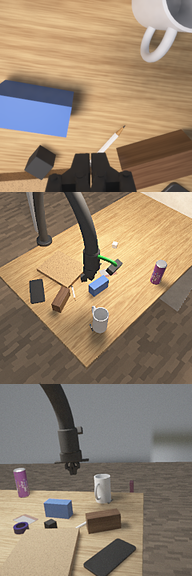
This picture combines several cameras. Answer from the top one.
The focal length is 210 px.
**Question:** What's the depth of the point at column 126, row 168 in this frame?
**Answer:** About 280 millimetres from the camera.

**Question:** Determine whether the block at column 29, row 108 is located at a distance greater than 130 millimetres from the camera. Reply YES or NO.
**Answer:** YES.

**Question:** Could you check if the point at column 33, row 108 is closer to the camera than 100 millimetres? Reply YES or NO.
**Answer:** NO.

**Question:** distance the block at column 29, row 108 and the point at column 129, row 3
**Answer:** Approximately 177 millimetres.

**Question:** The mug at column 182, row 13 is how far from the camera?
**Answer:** Roughly 249 millimetres from the viewpoint.

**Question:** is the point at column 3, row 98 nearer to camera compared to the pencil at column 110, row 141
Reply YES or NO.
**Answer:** YES.

